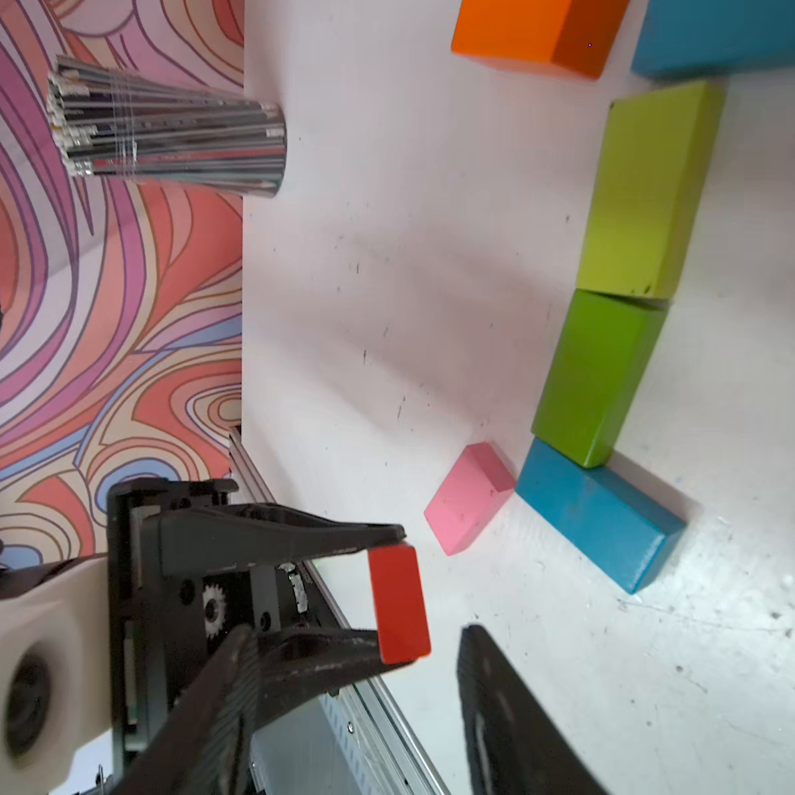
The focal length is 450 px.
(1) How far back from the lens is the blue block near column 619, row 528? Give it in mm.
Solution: Somewhere near 166 mm.
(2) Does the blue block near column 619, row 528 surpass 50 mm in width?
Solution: no
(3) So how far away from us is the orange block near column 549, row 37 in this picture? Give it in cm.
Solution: Looks like 16 cm.
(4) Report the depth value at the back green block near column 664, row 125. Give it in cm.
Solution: Roughly 14 cm.
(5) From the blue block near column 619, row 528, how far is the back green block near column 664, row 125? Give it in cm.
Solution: The distance is about 13 cm.
